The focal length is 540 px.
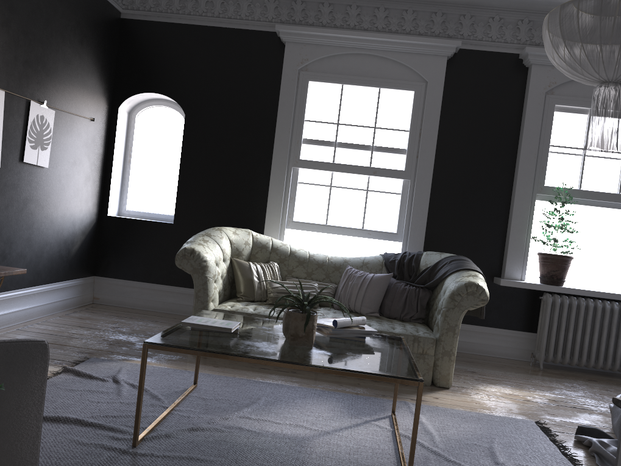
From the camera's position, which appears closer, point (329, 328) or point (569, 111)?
point (329, 328)

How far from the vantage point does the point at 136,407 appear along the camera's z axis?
2.79 metres

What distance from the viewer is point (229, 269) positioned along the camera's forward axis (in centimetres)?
539

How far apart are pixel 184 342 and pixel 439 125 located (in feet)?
14.5

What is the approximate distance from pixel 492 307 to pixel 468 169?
1.60 m

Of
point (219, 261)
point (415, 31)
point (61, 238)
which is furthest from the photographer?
point (415, 31)

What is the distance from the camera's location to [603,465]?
130 inches

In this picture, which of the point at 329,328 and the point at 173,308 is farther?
the point at 173,308

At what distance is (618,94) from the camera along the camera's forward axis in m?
2.96

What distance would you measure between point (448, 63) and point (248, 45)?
2.34 m

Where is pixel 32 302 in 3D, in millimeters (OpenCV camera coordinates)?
(-2757, 687, 5347)

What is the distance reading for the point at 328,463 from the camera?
288 cm

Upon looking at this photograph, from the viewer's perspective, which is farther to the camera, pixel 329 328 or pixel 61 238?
pixel 61 238

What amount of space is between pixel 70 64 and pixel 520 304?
5.54 meters

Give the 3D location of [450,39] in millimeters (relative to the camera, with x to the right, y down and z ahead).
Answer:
(1537, -2123, 5999)

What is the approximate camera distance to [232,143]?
646 centimetres

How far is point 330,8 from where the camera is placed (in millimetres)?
6289

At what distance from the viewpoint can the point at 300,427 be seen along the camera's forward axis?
3.34 m

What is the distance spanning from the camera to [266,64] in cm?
642

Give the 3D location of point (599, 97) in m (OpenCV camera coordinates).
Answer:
(1.59, -0.74, 2.99)

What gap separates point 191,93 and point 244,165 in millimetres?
1084

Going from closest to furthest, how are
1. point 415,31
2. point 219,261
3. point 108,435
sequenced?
point 108,435
point 219,261
point 415,31

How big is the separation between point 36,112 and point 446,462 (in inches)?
181
